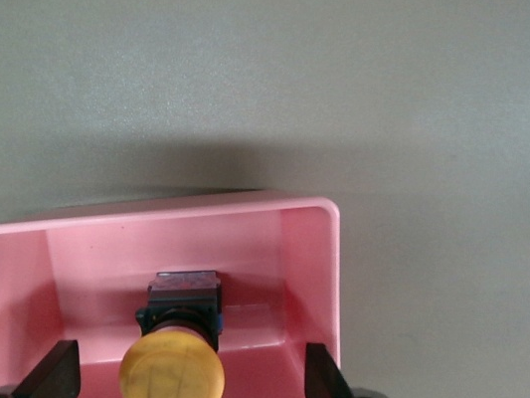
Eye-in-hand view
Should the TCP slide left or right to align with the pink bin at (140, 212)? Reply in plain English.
That's left.
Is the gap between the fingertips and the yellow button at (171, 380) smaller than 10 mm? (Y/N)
N.
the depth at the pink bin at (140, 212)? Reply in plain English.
Estimated at 146 mm.
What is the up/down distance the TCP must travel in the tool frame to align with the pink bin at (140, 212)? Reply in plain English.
Moving 61 mm up aligns it.
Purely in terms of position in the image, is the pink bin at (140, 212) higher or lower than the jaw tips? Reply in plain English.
In the image, the pink bin at (140, 212) appears higher than the jaw tips.
